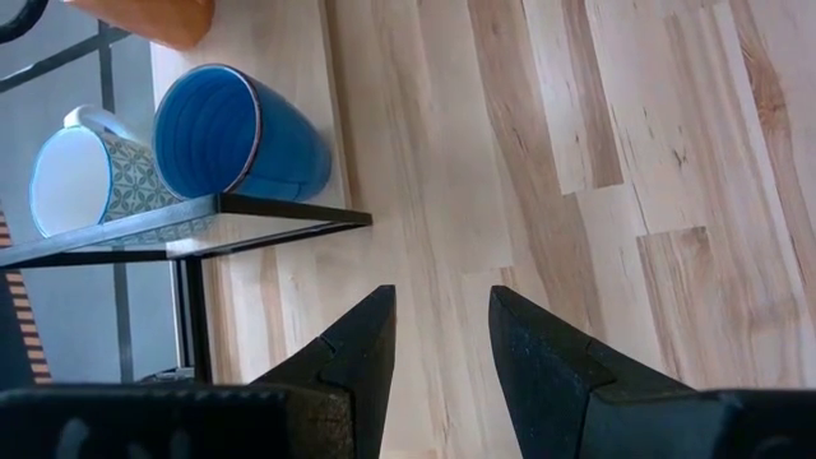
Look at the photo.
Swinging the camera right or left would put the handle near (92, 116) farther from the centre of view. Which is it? right
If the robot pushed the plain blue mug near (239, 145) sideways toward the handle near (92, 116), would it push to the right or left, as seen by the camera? left
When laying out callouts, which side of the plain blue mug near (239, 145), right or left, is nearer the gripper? right
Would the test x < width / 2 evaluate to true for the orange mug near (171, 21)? yes
